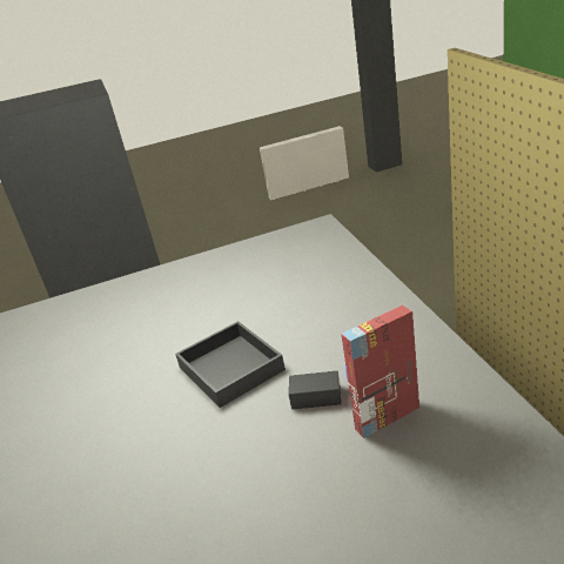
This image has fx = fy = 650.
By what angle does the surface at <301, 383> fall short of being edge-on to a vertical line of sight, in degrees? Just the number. 90
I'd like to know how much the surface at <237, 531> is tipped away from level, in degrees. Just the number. 0
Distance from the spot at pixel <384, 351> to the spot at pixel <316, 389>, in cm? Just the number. 15
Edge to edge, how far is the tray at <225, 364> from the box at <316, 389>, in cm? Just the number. 5
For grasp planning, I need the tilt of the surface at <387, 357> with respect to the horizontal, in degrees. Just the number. 90
